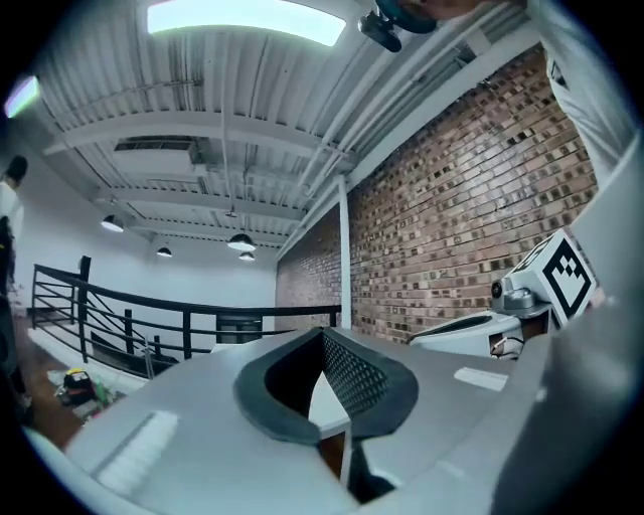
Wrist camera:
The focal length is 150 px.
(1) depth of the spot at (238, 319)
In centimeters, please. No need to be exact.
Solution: Maybe 593 centimeters.
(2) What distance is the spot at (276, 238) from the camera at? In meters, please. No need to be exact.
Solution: Roughly 5.21 meters from the viewpoint.
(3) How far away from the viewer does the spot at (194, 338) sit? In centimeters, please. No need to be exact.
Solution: 439 centimeters, roughly.
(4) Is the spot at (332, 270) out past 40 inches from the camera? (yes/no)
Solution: yes
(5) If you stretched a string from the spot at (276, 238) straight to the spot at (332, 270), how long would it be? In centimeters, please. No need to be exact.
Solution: About 366 centimeters apart.
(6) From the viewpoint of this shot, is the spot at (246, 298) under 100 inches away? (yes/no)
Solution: no
